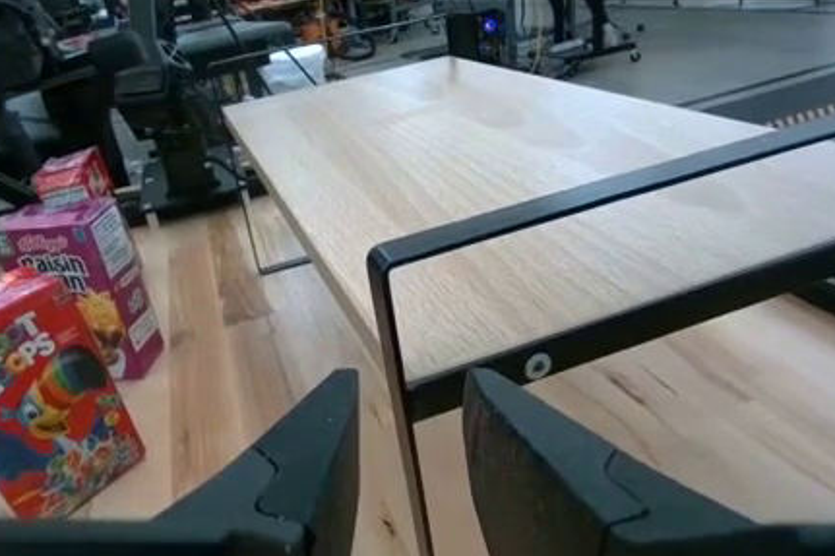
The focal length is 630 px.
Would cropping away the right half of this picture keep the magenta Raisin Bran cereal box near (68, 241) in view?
yes

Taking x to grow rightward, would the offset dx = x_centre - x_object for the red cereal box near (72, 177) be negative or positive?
positive

